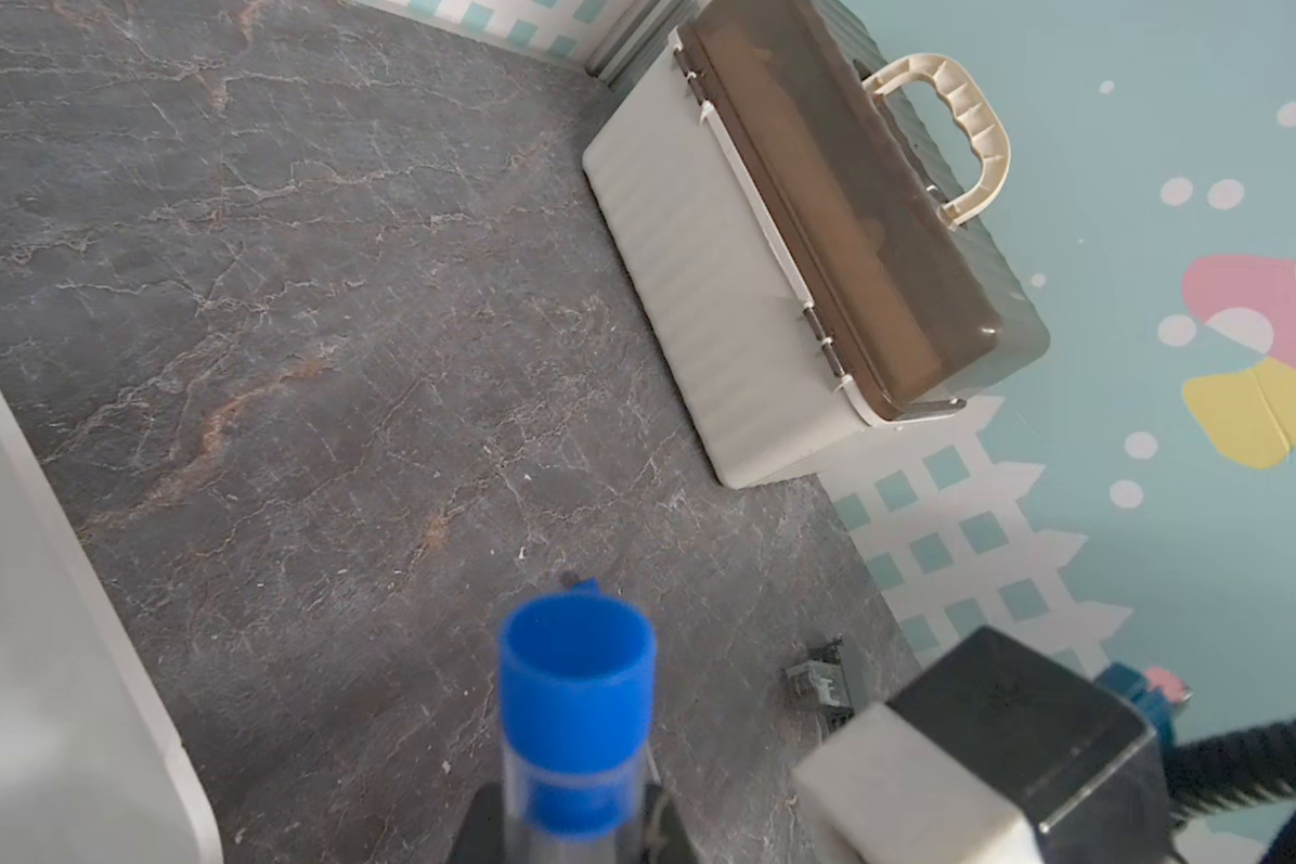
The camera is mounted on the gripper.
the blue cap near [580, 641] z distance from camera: 6.9 centimetres
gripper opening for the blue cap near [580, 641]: 1.4 centimetres
